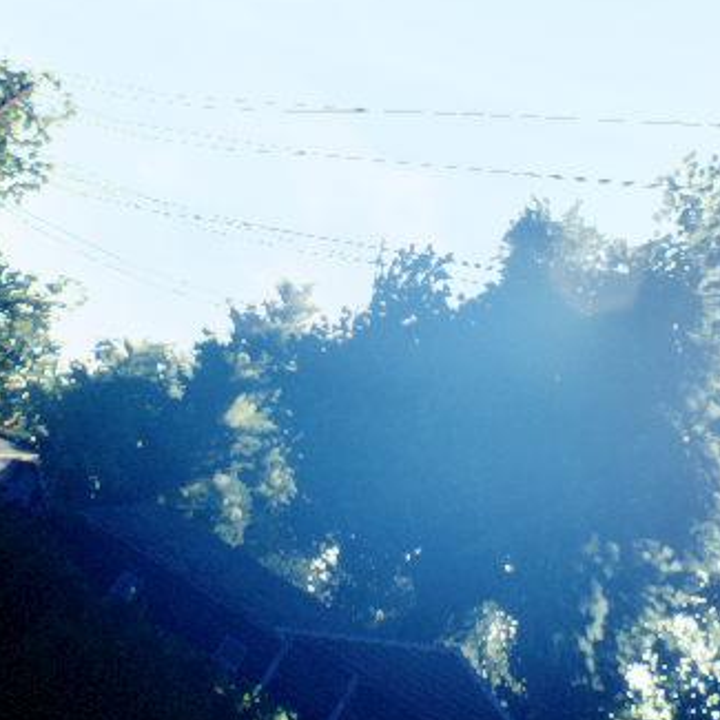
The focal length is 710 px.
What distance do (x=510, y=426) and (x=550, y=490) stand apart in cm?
294

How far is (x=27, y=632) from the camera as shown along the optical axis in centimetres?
1665

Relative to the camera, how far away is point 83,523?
46.2 m

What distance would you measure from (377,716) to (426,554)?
20.4 feet

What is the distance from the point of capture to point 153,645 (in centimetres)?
1647

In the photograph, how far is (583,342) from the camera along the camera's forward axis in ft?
91.4

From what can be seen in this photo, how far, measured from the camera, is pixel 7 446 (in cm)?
3853

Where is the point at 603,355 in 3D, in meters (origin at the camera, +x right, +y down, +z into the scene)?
(9.53, -0.19, 26.45)

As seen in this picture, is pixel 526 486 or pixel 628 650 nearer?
pixel 526 486

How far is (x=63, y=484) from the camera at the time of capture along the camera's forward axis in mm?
45571

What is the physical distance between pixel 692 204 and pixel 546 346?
32.5 ft

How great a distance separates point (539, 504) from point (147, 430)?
27.1 m

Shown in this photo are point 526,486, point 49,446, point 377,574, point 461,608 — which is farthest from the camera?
point 49,446

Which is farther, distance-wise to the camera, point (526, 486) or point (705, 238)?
point (705, 238)

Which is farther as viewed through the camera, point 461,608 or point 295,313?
point 295,313

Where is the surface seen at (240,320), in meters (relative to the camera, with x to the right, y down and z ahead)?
(-7.90, -3.03, 51.31)

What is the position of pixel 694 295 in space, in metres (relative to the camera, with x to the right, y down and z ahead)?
(12.88, -2.42, 25.48)

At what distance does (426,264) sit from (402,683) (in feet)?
48.7

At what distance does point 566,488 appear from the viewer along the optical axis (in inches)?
1035

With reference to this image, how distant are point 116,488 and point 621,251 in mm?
31998

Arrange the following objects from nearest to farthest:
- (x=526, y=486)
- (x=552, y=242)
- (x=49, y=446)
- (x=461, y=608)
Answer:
(x=526, y=486) < (x=461, y=608) < (x=552, y=242) < (x=49, y=446)

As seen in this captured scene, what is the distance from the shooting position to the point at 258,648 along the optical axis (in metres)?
30.0

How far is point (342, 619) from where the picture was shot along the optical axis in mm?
34306
